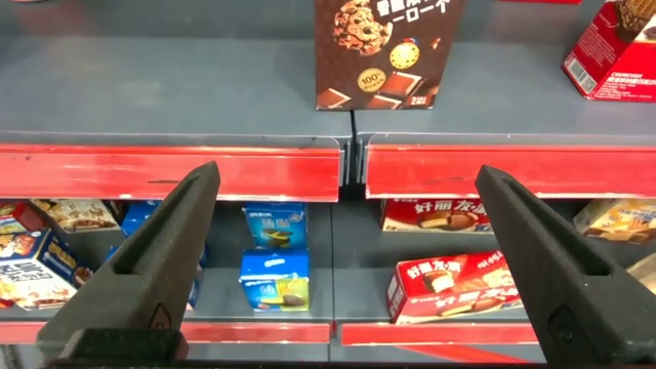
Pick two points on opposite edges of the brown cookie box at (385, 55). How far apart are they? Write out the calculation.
Real span ≈ 8.8 cm
Edges: (315, 55), (448, 55)
Span in pixels = 448 - 315 = 133 px
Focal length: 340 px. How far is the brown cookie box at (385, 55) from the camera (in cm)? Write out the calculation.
Depth = focal length * real span / span in pixels = 340 * 8.8 / 133 = 22.5 cm
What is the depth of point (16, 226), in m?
0.570
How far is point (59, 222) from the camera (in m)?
0.617
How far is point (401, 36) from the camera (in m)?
0.209
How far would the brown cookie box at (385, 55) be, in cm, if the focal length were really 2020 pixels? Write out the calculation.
Depth = focal length * real span / span in pixels = 2020 * 8.8 / 133 = 133.7 cm
